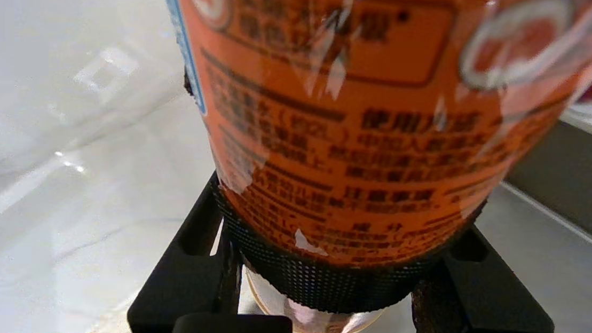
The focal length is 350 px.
Input: What's the distance from my viewpoint to the surface at (x=578, y=231)? No need to be exact.
Output: 583 mm
Input: I'd like the distance from the camera to the surface at (x=38, y=291). No need to be exact.
Output: 410 mm
Input: Compare the depth of the surface at (x=166, y=146) and the surface at (x=541, y=248); which is closer to the camera?
Output: The surface at (x=166, y=146)
Input: The surface at (x=529, y=198) vs the surface at (x=9, y=198): is the first one nearer the camera? True or false?
Output: False
